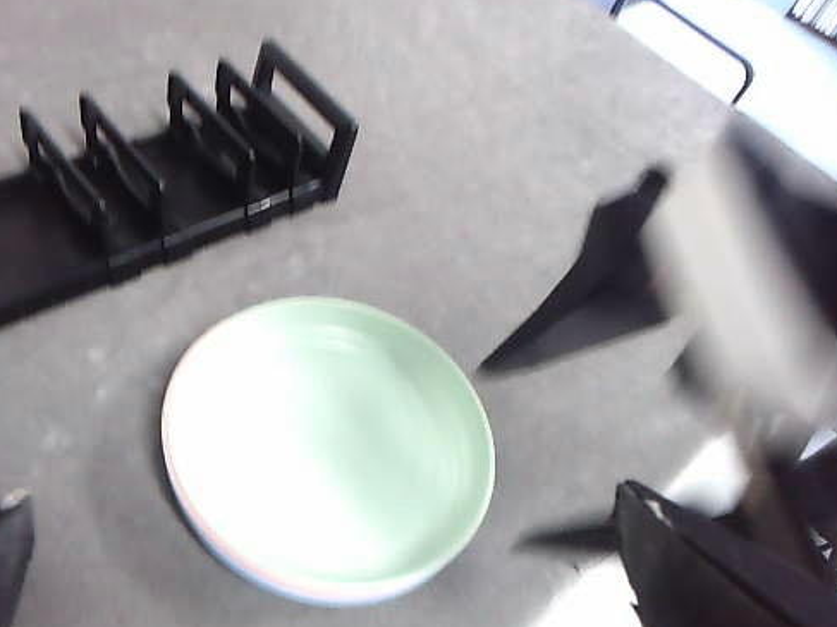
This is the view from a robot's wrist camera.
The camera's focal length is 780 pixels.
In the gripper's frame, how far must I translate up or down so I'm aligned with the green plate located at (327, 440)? Move 18.2 cm down.
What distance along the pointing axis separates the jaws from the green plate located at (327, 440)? Still 34.8 cm.
